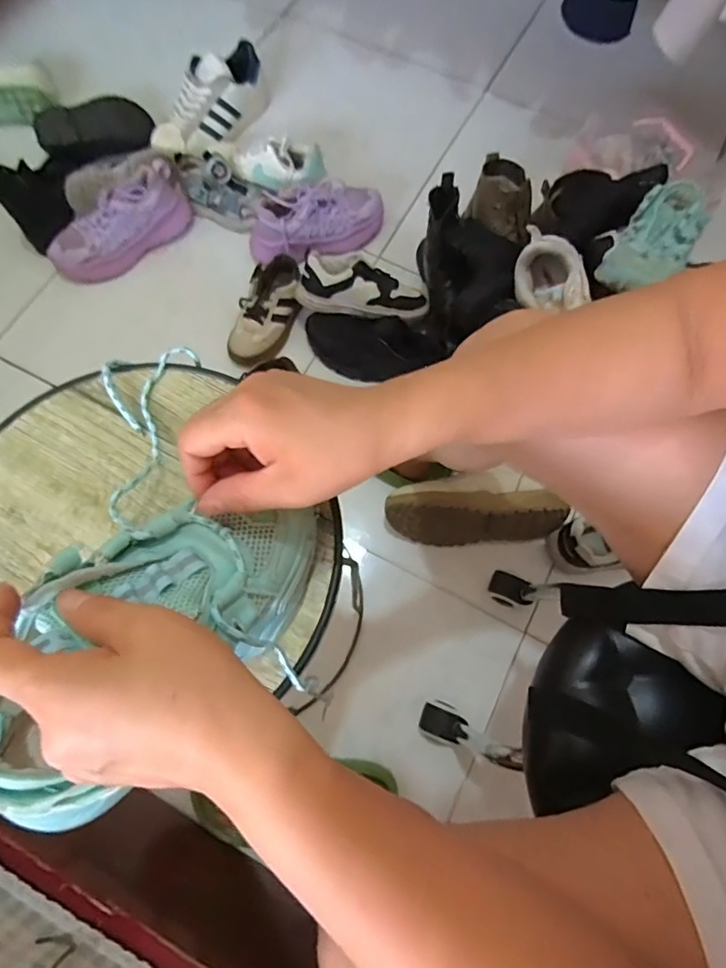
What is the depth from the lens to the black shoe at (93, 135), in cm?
96.9
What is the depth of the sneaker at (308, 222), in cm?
91.6
